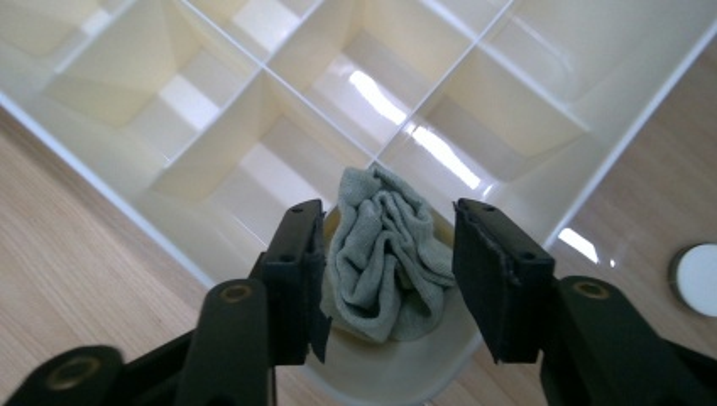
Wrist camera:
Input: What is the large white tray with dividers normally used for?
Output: Sorting and storing small items
Input: Along the camera's viewing axis, how much farther is the small white disc @ <695, 279> than pixel <555, 212> (m)? Number only.
Output: 0.064
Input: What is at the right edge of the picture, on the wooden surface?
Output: It is a round object with a white top and a dark side.
Input: What's the depth of pixel <175, 212> in this frame (m)? Number only.
Output: 0.138
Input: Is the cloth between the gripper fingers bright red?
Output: No, it's grey-green.
